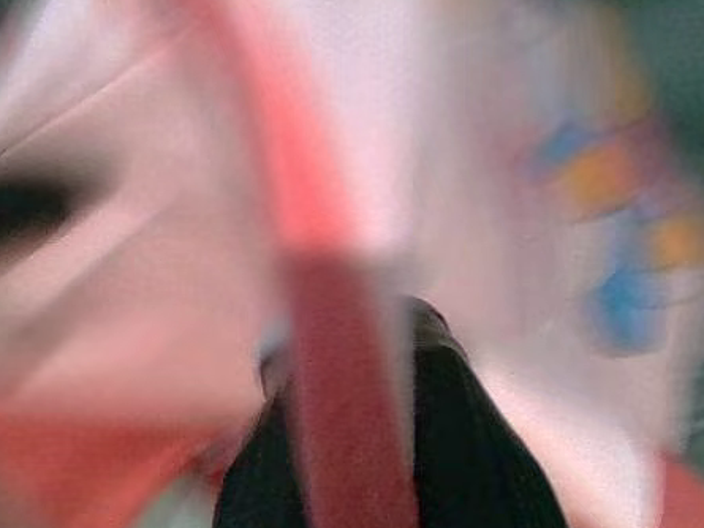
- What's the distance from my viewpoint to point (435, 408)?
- Roughly 2.6 inches.
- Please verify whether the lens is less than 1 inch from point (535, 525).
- No.
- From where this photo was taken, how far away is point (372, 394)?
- Roughly 2.6 inches.
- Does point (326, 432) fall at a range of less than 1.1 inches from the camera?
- No.
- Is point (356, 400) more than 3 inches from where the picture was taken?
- No.
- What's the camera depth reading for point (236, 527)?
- Roughly 2.3 inches.
